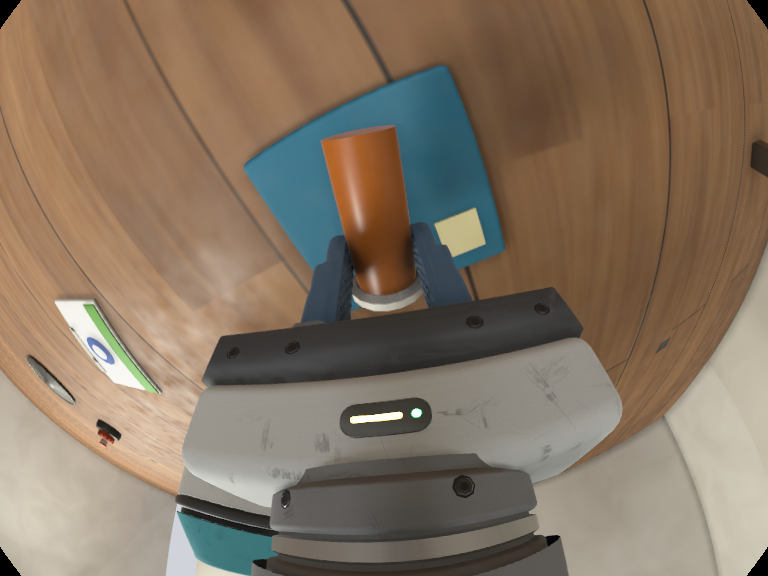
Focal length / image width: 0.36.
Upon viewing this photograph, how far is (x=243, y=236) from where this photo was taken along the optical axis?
214mm

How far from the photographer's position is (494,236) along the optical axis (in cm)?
21.6

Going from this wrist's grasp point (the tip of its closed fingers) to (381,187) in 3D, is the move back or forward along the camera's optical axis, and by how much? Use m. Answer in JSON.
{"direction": "back", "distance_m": 0.044}

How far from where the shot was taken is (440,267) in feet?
0.377

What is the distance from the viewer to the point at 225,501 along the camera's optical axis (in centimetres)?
24.0

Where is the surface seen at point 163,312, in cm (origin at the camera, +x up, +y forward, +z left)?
(-2.9, 26.0, 26.4)

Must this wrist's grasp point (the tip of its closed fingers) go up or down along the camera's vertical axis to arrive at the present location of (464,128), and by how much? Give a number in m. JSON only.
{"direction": "up", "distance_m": 0.083}

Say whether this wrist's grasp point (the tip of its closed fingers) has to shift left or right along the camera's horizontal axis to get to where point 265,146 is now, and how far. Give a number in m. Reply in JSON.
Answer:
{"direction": "left", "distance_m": 0.084}

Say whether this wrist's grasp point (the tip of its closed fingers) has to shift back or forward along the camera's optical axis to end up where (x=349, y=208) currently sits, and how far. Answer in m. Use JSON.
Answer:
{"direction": "back", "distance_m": 0.036}

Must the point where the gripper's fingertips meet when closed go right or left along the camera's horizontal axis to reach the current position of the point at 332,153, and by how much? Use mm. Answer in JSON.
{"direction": "left", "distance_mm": 21}

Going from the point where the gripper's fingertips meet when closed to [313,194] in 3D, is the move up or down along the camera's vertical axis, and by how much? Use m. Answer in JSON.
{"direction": "up", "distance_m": 0.041}

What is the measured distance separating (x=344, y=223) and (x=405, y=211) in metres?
0.031

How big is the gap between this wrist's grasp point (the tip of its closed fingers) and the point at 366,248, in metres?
0.027

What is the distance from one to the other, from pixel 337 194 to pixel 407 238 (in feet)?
0.139

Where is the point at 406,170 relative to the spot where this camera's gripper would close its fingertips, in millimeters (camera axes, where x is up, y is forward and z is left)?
(56, 20, -17)

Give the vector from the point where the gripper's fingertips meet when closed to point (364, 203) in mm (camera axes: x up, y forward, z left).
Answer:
(12, -41, 7)

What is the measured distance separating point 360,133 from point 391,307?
3.56 inches

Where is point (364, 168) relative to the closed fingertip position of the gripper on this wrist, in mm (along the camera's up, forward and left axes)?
(25, -50, 7)

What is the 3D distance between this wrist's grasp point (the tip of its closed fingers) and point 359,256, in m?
0.024

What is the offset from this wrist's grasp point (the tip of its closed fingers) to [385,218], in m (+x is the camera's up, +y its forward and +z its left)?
(0.006, -0.035, -0.002)
